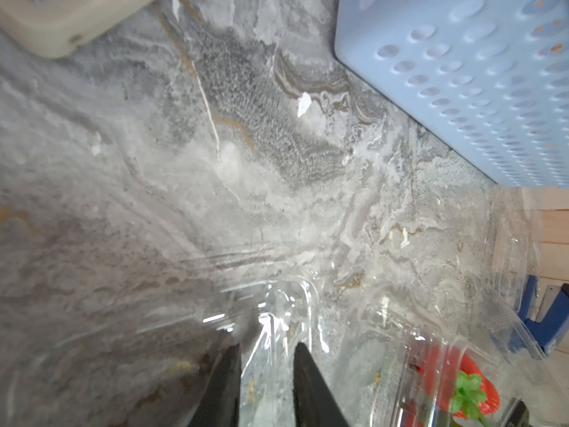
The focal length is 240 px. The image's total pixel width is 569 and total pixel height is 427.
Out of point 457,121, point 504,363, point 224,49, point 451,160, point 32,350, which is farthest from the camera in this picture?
point 504,363

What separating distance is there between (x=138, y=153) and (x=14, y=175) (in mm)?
30

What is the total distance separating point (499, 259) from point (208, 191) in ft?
1.27

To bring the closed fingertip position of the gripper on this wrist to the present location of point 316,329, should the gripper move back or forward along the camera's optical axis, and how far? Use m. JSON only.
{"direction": "forward", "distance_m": 0.030}

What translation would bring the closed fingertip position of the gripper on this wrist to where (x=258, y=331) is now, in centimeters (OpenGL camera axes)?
(-0.4, 0.4, -0.9)

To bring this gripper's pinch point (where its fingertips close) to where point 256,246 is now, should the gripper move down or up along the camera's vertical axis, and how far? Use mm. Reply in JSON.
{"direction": "up", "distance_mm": 39}

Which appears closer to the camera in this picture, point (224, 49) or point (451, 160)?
point (224, 49)

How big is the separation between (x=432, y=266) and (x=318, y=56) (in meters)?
0.17

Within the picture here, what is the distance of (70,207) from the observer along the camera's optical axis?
0.06 metres

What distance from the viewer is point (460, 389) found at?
0.19 m

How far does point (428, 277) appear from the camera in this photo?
0.660 ft

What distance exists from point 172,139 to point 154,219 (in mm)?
26

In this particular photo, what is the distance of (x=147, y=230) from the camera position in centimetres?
7.6

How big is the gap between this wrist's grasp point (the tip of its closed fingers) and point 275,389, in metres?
0.03

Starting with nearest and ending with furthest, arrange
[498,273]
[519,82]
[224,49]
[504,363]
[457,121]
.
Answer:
[224,49] < [519,82] < [457,121] < [498,273] < [504,363]

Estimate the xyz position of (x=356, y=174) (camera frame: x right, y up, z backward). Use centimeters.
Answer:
(4.1, 2.1, -14.2)

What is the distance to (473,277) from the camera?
266 millimetres

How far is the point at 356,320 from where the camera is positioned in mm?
145

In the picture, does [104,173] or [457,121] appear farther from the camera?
[457,121]

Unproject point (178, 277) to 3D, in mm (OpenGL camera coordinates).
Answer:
(-38, -21, -82)

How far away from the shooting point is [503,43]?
0.10 metres

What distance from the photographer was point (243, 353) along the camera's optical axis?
0.322 feet

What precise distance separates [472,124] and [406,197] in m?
0.06

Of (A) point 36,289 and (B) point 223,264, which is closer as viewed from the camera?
(A) point 36,289

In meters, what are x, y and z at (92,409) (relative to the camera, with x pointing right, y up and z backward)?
(-0.058, -0.055, -0.067)

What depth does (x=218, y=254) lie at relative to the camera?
9.1cm

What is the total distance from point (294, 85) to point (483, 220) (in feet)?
0.92
